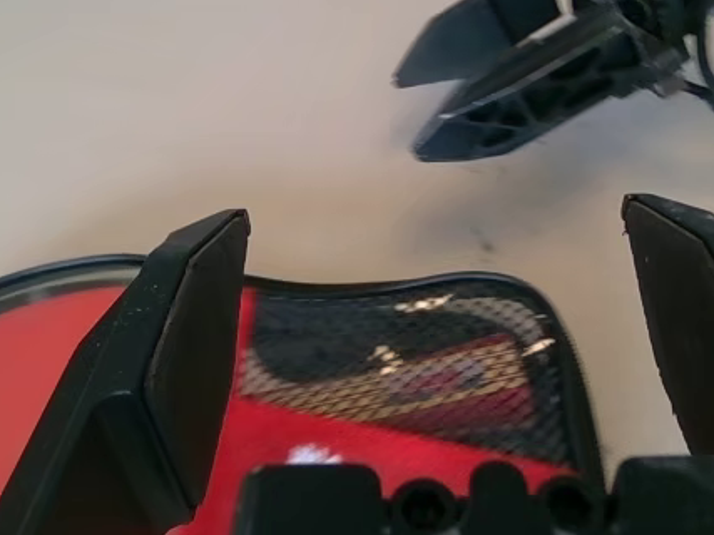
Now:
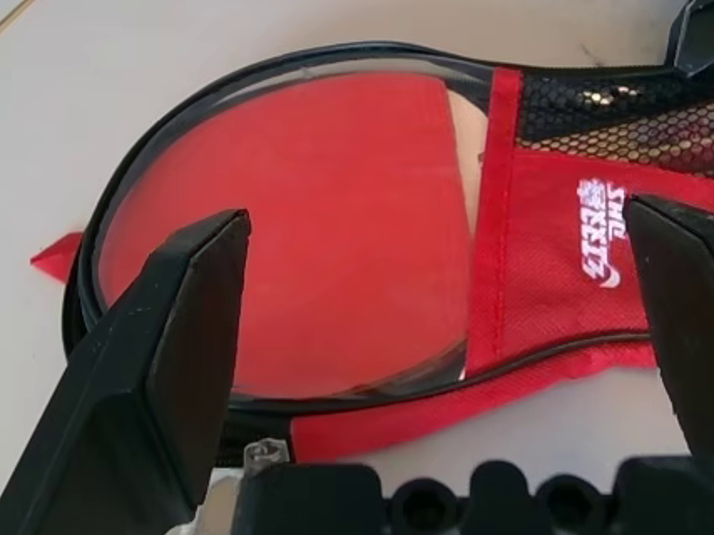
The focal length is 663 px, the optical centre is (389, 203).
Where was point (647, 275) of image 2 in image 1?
on the gripper
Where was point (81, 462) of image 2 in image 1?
on the gripper
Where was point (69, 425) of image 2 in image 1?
on the gripper
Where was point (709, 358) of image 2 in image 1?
on the gripper
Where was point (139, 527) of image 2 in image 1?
on the gripper
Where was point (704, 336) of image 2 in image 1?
on the gripper
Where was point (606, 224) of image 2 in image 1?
hidden
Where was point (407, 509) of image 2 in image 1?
on the gripper
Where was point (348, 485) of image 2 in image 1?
on the gripper
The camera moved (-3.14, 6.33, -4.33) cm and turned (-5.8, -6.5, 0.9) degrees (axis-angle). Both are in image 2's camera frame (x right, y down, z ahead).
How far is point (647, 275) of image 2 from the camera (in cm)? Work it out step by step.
In image 1: it moves with the camera, so can't triangulate
Depth ≈ 11.3 cm
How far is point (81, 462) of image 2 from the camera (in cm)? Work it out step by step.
In image 1: it moves with the camera, so can't triangulate
Depth ≈ 7.1 cm
